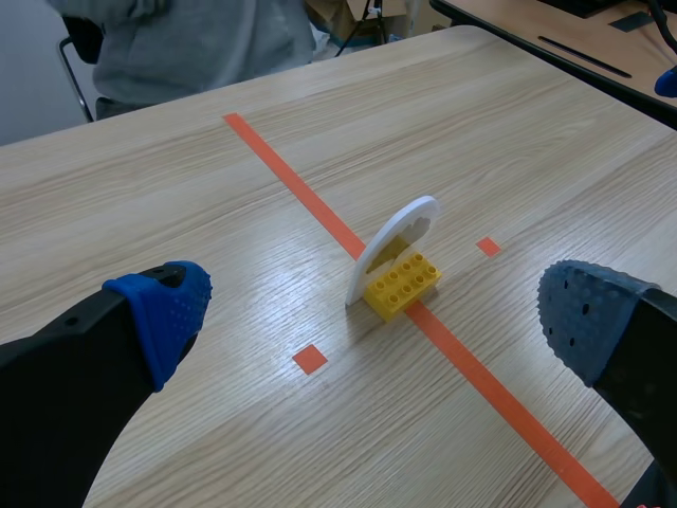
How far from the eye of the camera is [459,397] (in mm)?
315

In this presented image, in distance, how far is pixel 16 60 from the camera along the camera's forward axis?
75.6 cm

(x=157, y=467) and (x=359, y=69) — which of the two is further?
(x=359, y=69)

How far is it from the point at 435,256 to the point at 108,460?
304 mm

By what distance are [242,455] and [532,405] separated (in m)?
0.217

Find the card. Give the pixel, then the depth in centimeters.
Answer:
[392,248], 32.4 centimeters

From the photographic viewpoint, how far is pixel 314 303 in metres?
0.353

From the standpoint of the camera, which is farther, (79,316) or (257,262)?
(257,262)

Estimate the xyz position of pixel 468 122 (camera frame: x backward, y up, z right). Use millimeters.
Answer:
(-539, 182, 164)

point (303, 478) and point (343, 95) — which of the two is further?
point (343, 95)

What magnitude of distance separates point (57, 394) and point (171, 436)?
0.242 m

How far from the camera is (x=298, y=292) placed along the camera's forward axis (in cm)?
35.7

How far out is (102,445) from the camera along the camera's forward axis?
0.078m

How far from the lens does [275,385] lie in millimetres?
306

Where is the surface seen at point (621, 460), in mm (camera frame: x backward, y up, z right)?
(-298, -144, 202)

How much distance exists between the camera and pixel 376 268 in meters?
0.333

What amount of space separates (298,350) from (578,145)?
0.452m

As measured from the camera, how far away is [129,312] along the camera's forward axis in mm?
84
